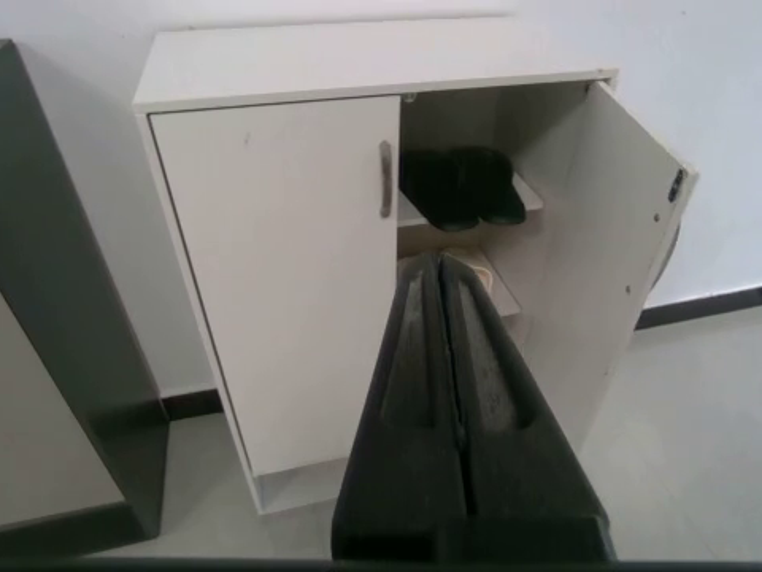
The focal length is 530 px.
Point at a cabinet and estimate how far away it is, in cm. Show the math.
Pixel: (365, 64)
Edges: (186, 279), (692, 170)
Size in pixels = √((692 − 186)² + (279 − 170)²) = 518 px
Actual size ≈ 50.7 cm
Distance = focal length × actual size / size in pixels = 530 × 50.7 / 518 = 51.9 cm
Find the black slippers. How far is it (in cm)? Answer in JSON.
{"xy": [464, 185], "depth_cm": 70.5}
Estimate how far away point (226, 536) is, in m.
0.906
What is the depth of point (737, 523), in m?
0.958
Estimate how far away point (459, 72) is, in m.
0.520
